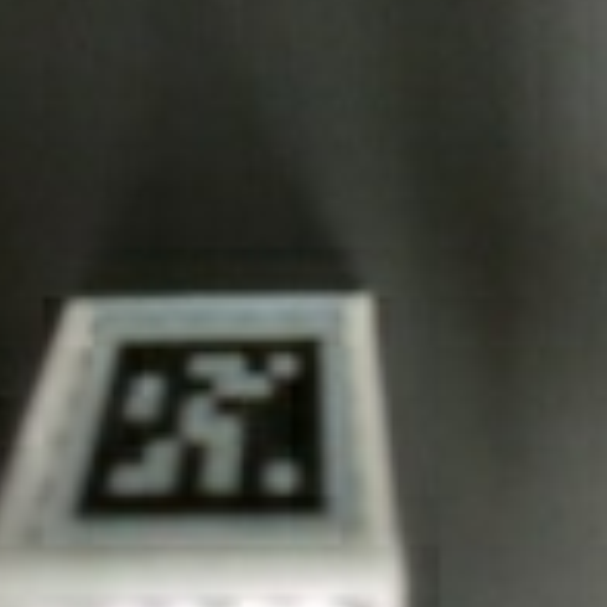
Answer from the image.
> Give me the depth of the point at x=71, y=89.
93 millimetres
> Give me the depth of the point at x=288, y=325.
94 millimetres
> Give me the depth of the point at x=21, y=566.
71 millimetres
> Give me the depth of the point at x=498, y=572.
104 millimetres
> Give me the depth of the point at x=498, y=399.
100 millimetres
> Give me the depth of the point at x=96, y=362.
89 millimetres
